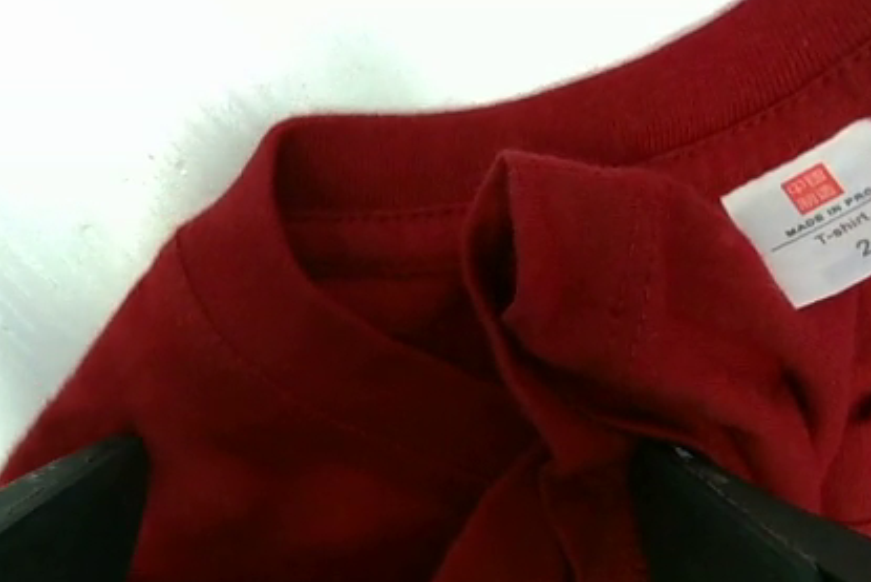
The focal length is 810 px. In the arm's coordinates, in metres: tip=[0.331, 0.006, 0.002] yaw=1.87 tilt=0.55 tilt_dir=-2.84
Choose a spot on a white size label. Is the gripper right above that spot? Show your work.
White size label: at (842, 213)
Going straight down, the gripper lands at: (381, 443)
Error right in the image ≈ 0.070 m
Error up in the image ≈ 0.045 m
Image right, in the arm's axes = (cos(yaw), sin(yaw)) = (cos(1.87), sin(1.87)) = (-0.295, 0.956)
Image up, in the arm's axes = (-sin(yaw), cos(yaw)) = (-0.956, -0.295)
Move = error right × image right + error up × image up = 0.070 × (-0.295, 0.956) + 0.045 × (-0.956, -0.295) = (-0.064, 0.054) m
Goal = tip + move = (0.331, 0.006) + (-0.064, 0.054) = (0.267, 0.060) m
Distance to move = √((-0.064)² + 0.054²) = 0.084 m
Lined up (within 0.02 m)? 0.084 ≥ 0.02, so no
